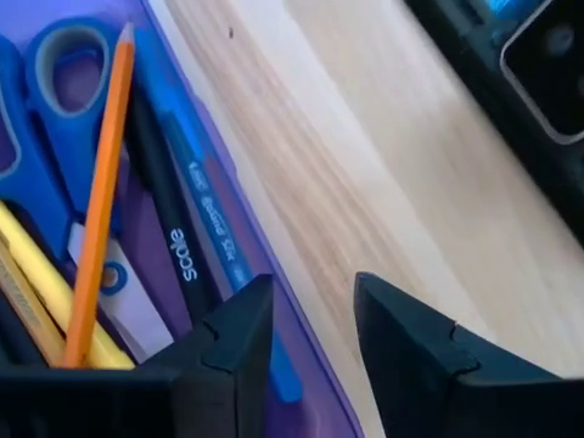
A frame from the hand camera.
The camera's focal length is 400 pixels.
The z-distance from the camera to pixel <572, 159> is 157 millimetres.
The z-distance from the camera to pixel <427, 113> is 171 millimetres.
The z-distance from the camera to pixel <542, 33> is 145 millimetres.
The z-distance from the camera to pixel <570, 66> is 142 millimetres.
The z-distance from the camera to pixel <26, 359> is 119 millimetres.
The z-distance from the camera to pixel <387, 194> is 160 millimetres.
